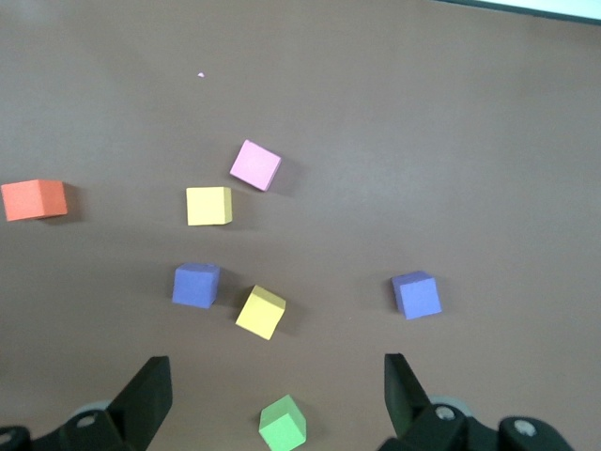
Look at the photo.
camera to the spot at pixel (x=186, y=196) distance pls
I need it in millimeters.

648

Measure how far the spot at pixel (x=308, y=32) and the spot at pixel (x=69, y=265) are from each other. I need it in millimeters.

598

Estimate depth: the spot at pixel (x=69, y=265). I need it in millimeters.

660

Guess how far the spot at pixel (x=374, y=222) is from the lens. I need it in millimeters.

643

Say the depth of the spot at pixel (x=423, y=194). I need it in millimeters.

637

